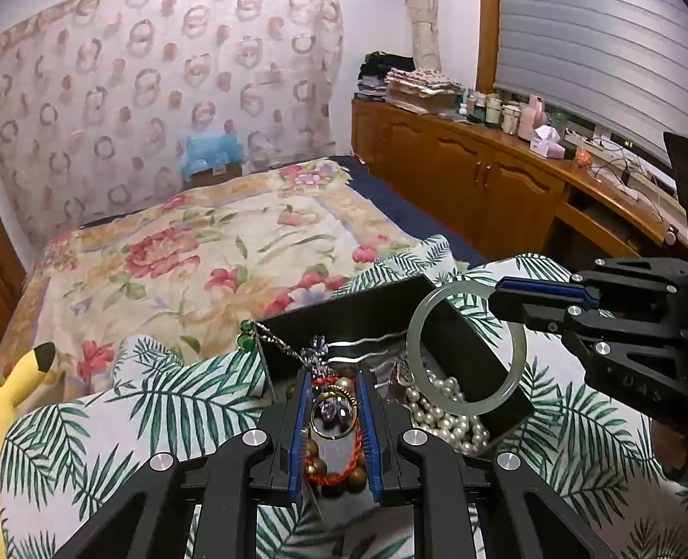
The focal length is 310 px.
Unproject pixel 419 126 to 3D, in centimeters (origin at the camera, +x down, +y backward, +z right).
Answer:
(-82.4, -147.3, 40.4)

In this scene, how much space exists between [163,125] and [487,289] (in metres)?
1.890

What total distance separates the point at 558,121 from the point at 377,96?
1.119 meters

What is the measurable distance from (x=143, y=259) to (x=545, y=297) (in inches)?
38.93

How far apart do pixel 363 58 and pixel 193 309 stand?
77.65 inches

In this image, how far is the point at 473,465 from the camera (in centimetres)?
6.9

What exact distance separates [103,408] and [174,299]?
537 millimetres

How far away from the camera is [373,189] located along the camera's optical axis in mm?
1155

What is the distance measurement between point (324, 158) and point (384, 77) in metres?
0.830

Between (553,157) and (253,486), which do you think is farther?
(553,157)

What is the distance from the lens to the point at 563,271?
1.082ft

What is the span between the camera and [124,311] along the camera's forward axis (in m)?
0.624

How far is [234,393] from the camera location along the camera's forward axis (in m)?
0.202

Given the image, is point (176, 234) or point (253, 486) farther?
point (176, 234)

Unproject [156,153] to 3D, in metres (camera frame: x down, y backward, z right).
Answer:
(-0.765, -1.455, -1.083)

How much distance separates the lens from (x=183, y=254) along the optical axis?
0.817m

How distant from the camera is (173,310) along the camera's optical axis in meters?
0.630

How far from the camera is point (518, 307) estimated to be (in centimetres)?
13.9

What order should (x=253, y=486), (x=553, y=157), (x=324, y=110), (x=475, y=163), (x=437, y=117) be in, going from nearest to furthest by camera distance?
1. (x=253, y=486)
2. (x=553, y=157)
3. (x=475, y=163)
4. (x=437, y=117)
5. (x=324, y=110)

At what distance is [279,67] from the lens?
151.1 cm

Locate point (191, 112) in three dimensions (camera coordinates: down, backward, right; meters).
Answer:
(-0.999, -1.446, -0.872)

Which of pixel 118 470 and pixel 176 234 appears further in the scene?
pixel 176 234

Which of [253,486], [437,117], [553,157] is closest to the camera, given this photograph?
[253,486]
